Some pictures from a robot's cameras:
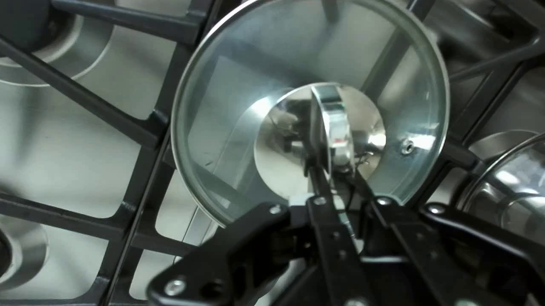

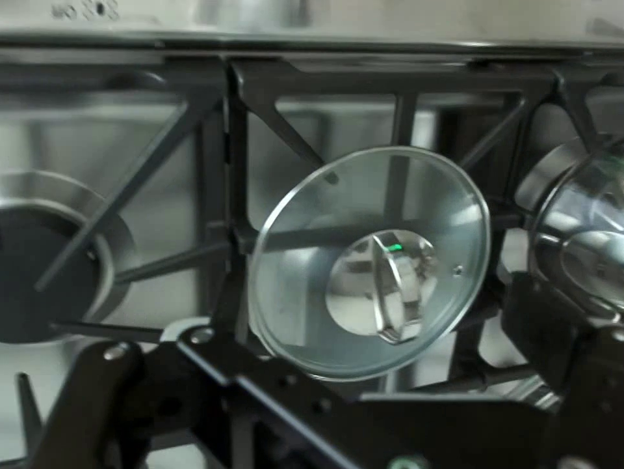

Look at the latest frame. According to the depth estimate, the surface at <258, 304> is 12.1 in from the camera.
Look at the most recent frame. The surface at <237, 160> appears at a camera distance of 11.6 in.
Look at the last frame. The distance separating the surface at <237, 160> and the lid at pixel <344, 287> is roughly 4.3 in.
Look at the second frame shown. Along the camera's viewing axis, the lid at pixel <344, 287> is 12.6 in out.
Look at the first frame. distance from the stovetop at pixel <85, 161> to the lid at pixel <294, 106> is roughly 8.3 in
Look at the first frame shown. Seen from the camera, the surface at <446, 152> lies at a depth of 9.1 in.
